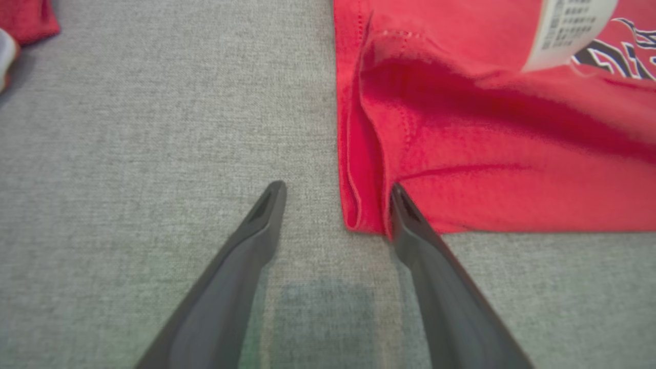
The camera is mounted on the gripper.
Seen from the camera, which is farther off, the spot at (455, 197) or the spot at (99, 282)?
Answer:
The spot at (455, 197).
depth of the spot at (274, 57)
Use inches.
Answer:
Approx. 4.9 in.
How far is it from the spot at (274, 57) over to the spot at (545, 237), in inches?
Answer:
Approx. 5.8 in.
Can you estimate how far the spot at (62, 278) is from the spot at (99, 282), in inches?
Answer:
Approx. 0.5 in.
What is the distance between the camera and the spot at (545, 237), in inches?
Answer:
Approx. 4.0 in.
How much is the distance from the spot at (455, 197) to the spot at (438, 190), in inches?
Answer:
Approx. 0.3 in.
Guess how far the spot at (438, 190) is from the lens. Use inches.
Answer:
Approx. 4.1 in.
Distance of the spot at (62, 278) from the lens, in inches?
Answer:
Approx. 3.1 in.
